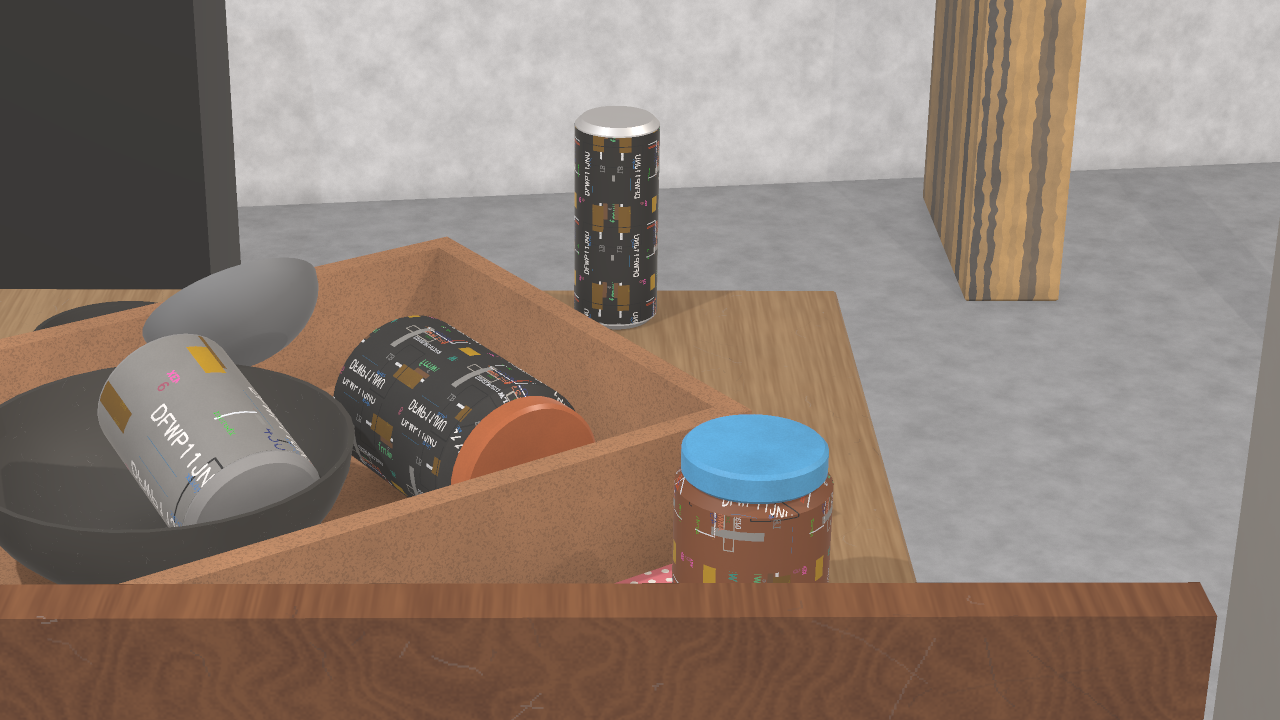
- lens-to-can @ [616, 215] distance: 1.44 m.
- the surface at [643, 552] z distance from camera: 1.18 m.
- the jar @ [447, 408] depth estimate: 1.17 m.
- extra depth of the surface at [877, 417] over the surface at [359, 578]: 2.44 m.
